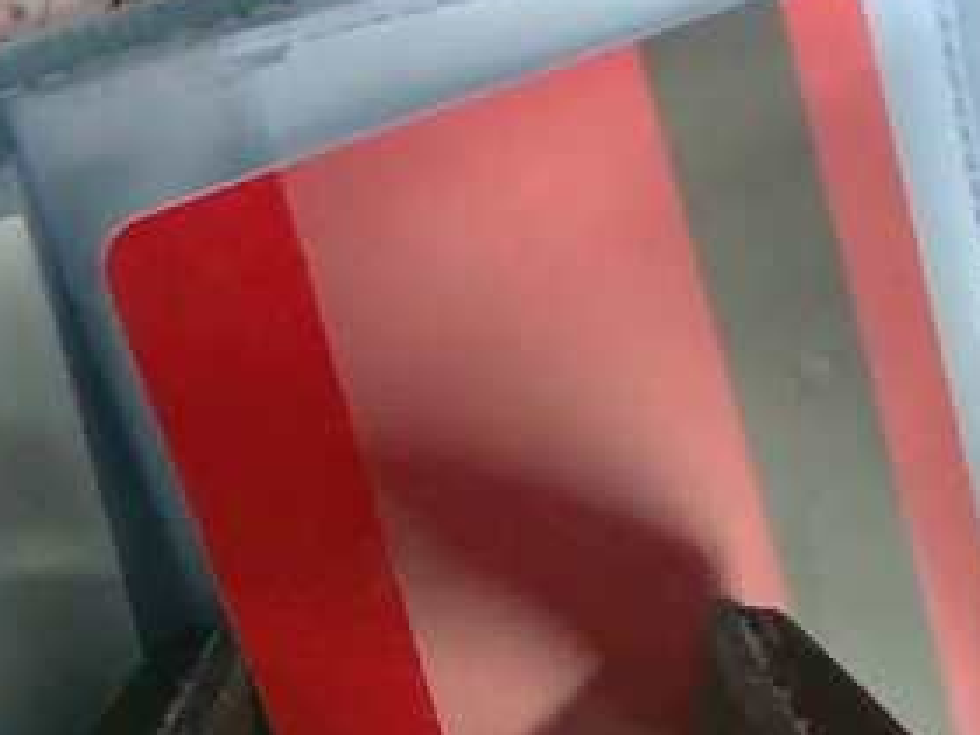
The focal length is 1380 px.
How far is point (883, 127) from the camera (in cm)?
9.9
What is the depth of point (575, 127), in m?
0.090
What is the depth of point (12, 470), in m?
0.081
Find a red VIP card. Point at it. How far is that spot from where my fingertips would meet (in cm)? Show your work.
Where the fingertips would meet: pixel (488, 693), depth ≈ 9.5 cm
Red VIP card: pixel (509, 372), depth ≈ 9.0 cm
Ahead = object depth - fingertip depth = 9.0 - 9.5 = -0.5 cm
Right of the fingertips ≈ 0.1 cm
Down from the fingertips ≈ -2.3 cm
Distance = √(ahead² + right² + down²) = √((-0.5)² + 0.1² + (-2.3)²) = 2.4 cm
